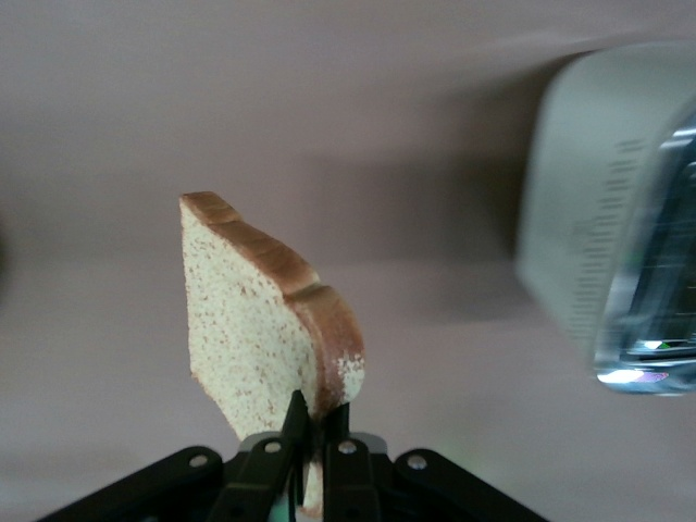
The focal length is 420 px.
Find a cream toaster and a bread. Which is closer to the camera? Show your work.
Cream toaster: at (609, 249), depth ≈ 29.6 cm
Bread: at (245, 315), depth ≈ 16.0 cm
Depths: 16.0 < 29.6
Answer: bread
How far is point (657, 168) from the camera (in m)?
0.248
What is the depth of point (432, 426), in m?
0.615
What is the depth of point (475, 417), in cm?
61.0
